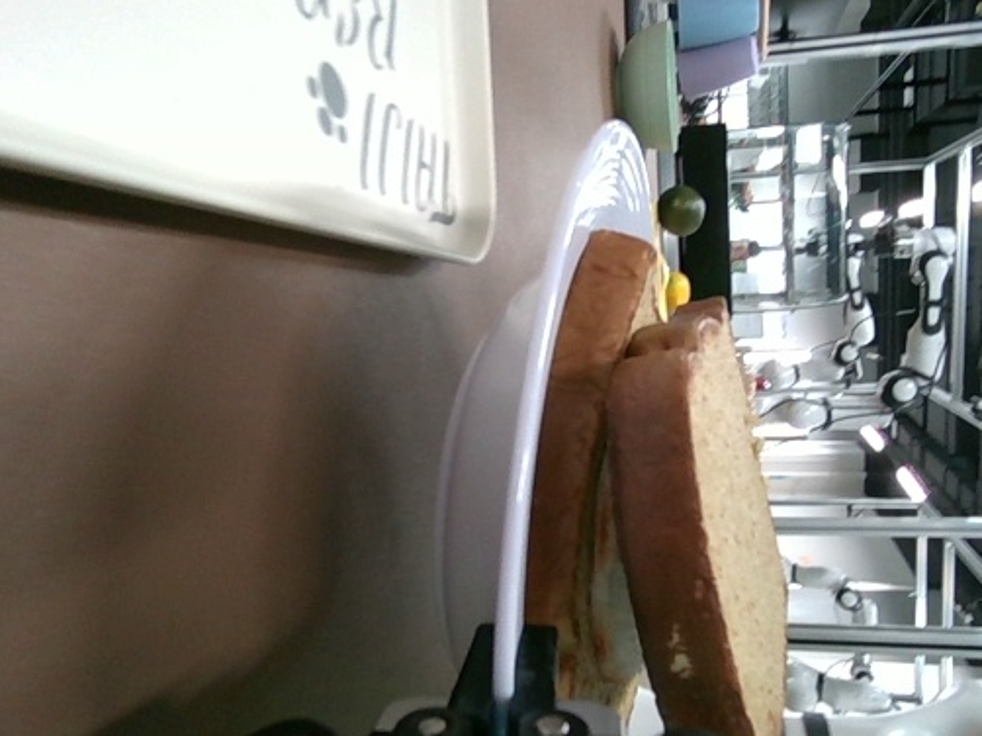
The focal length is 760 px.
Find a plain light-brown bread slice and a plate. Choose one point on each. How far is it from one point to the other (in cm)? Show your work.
Plain light-brown bread slice: at (707, 586), depth ≈ 15.9 cm
Plate: at (495, 419), depth ≈ 17.3 cm
Gap in the image plane ≈ 5.7 cm
Depth gap = 17.3 − 15.9 = 1.4 cm
Total distance = √(gap in the image plane² + depth gap²) = √(5.7² + 1.4²) = 5.9 cm
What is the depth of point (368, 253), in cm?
21.5
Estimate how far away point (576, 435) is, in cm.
17.8
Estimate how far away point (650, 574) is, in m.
0.16
